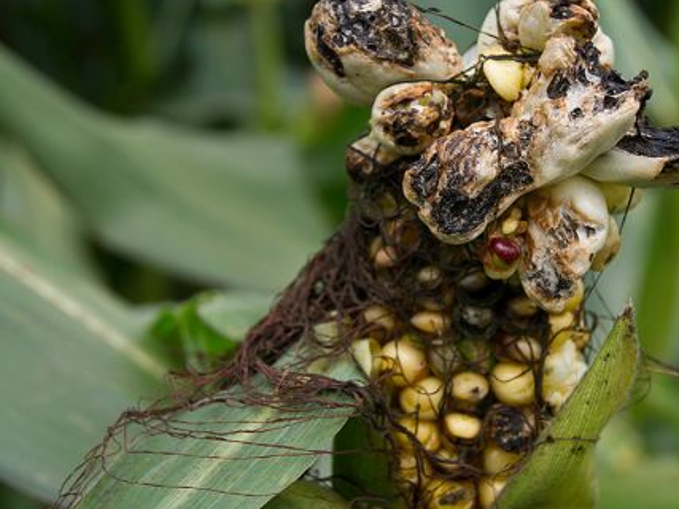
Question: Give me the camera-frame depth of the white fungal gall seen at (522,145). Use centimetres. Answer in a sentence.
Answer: The camera is separated from the white fungal gall seen at (522,145) by 38.0 cm.

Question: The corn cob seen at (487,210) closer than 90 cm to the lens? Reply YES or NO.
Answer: YES

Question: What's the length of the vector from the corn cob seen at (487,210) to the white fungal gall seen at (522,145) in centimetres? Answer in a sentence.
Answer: The distance of the corn cob seen at (487,210) from the white fungal gall seen at (522,145) is about 1.5 cm.

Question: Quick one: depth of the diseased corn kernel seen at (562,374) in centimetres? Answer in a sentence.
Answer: The distance from the camera to the diseased corn kernel seen at (562,374) comes out to 41.2 cm.

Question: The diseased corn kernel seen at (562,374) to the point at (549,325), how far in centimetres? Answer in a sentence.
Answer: A string stretched from the diseased corn kernel seen at (562,374) to the point at (549,325) would measure 1.2 cm.

